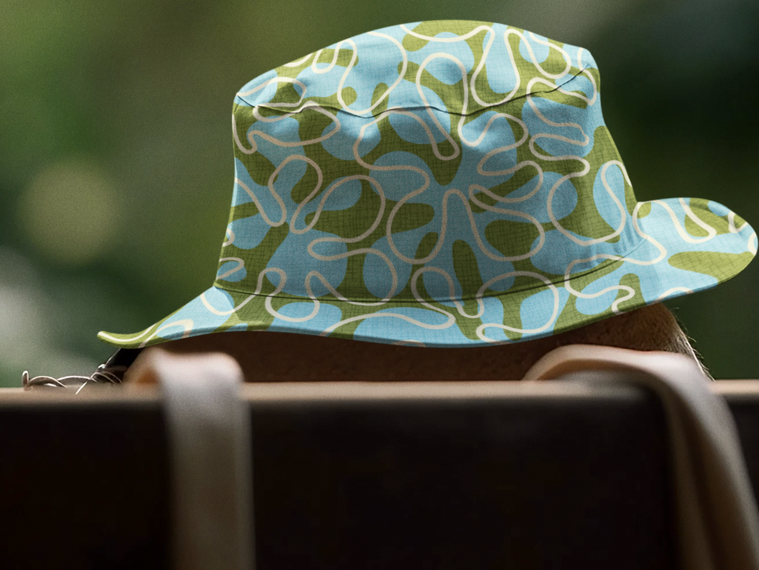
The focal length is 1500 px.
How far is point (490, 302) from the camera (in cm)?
70.8
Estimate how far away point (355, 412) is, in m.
0.474
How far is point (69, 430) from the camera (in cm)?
46.0
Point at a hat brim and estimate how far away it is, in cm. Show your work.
Pixel: (506, 316)
Endpoints: (99, 338), (751, 252)
Size in pixels = √((751 - 99)² + (338 - 252)²) = 658 px
Real size ≈ 31.0 cm
Distance = focal length × real size / size in pixels = 1500 × 31.0 / 658 = 70.7 cm
